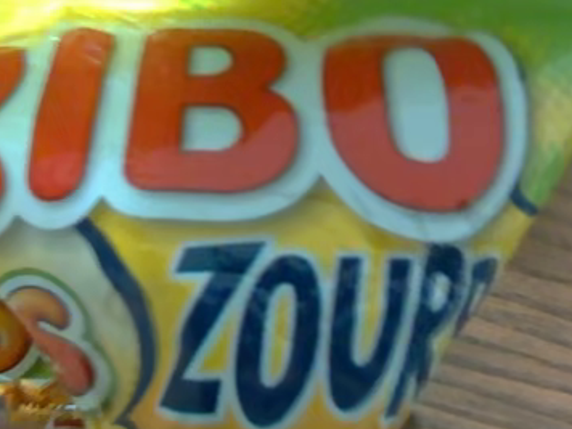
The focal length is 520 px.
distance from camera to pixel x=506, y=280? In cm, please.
I'd estimate 12.4 cm.
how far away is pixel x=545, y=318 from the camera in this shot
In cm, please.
Estimated at 12.7 cm.
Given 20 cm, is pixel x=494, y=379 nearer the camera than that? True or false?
true
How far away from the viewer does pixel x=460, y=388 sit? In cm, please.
Maybe 12.8 cm.
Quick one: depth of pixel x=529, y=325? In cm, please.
It's about 12.7 cm away.
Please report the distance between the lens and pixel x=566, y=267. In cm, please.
12.6 cm from the camera.
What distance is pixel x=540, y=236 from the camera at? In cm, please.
Around 12.4 cm.
